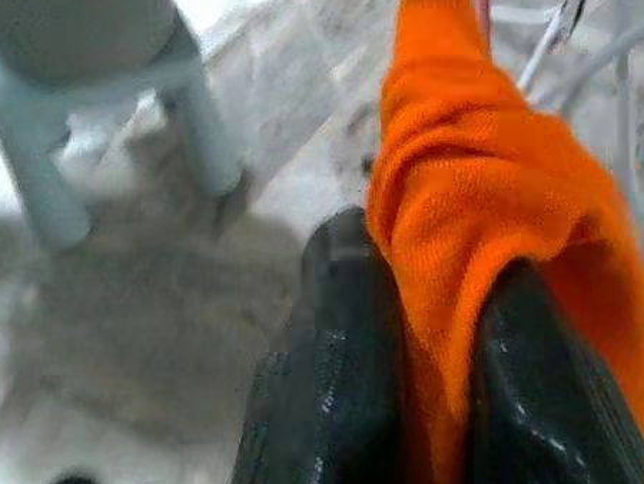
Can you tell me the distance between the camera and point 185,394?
2.769ft

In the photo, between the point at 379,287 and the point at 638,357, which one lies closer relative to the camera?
the point at 379,287

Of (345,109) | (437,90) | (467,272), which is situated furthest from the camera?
(345,109)

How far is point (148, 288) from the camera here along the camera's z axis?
91.3cm

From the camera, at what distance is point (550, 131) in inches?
3.15

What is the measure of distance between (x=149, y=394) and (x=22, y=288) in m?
0.266

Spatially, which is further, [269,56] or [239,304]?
[269,56]

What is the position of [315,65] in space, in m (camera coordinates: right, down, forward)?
(-0.014, -0.366, 1.191)

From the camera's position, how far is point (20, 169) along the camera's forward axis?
84.2cm

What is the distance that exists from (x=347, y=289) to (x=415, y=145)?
0.022 meters

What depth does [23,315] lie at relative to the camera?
89.5 centimetres

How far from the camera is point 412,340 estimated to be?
0.062 meters

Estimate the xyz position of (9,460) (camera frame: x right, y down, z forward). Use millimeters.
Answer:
(-406, 283, 804)

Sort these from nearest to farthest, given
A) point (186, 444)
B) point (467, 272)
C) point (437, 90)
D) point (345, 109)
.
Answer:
point (467, 272) → point (437, 90) → point (186, 444) → point (345, 109)

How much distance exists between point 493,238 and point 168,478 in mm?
817

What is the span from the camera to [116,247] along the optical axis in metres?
0.949

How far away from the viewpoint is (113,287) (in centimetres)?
91.6

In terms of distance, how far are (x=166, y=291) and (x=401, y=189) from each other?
877 millimetres

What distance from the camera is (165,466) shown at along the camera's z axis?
0.799 meters

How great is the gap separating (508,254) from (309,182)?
960 millimetres

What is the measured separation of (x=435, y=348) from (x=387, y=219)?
1.8 centimetres

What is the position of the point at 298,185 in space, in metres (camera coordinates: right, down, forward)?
(-0.041, -0.099, 1.015)

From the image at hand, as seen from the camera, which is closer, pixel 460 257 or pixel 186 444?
pixel 460 257
